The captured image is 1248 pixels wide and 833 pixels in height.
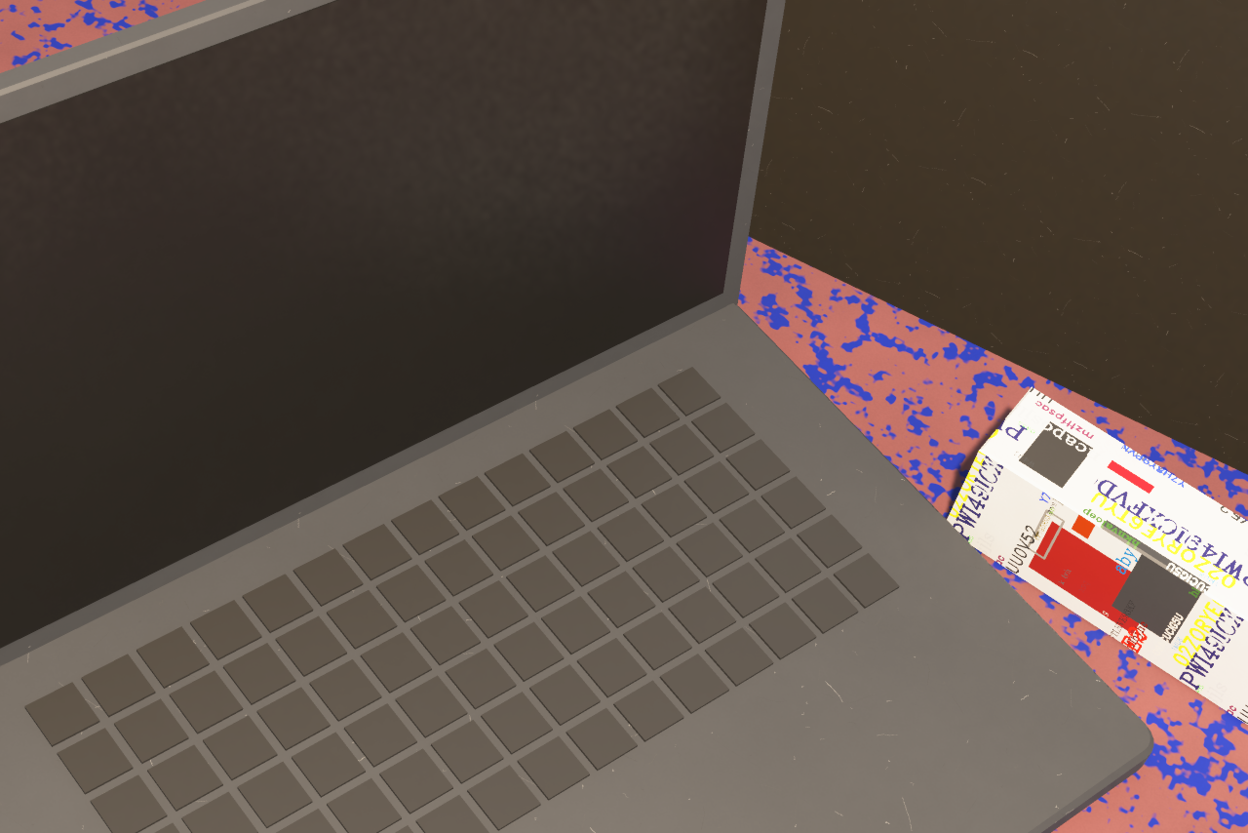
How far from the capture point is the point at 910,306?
4.063 feet

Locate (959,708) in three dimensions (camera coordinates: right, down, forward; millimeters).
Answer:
(109, 94, 746)

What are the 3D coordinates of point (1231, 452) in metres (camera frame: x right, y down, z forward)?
(0.317, 0.019, 1.204)

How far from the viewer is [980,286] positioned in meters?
1.206

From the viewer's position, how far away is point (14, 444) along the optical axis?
0.642 meters

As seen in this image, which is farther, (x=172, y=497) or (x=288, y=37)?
(x=172, y=497)

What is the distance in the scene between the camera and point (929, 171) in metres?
1.170

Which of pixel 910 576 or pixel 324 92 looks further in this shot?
pixel 910 576

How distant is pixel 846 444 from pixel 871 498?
0.080 feet

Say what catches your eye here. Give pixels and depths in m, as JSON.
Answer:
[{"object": "laptop", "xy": [465, 456], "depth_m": 0.777}]

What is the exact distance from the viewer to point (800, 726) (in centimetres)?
73.1

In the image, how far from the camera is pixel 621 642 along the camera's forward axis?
74.0 centimetres

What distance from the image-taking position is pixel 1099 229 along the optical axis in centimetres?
114.6

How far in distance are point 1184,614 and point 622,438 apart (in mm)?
197

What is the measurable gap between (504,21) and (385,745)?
22.0 cm

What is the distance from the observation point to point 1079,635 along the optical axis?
2.587 feet

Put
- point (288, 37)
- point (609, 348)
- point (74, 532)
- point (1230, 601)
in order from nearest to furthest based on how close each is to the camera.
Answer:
point (288, 37) → point (74, 532) → point (1230, 601) → point (609, 348)

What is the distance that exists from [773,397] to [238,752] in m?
0.237
